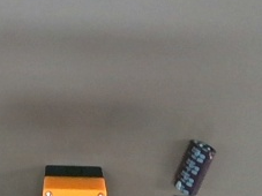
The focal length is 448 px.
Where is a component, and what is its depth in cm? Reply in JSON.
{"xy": [195, 168], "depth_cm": 53.5}
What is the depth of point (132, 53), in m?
0.534
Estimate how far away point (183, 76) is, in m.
0.540
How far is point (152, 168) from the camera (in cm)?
56.1
